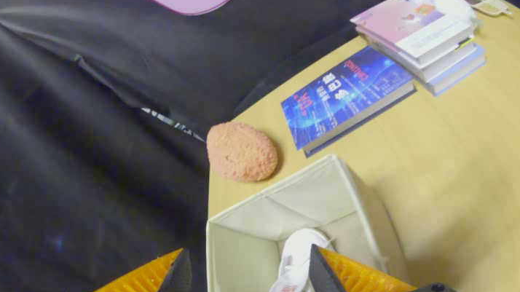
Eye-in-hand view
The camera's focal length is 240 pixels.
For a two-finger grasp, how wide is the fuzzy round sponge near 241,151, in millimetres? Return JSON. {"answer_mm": 165}
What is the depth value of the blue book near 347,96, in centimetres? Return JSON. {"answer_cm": 41.2}
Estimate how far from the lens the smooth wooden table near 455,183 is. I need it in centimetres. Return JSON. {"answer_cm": 24.2}
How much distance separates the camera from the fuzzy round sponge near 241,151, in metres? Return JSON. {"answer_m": 0.484}
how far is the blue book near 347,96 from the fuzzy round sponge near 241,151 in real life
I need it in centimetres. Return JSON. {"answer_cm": 24.4}
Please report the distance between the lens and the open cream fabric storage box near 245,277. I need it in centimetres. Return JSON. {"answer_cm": 28.1}
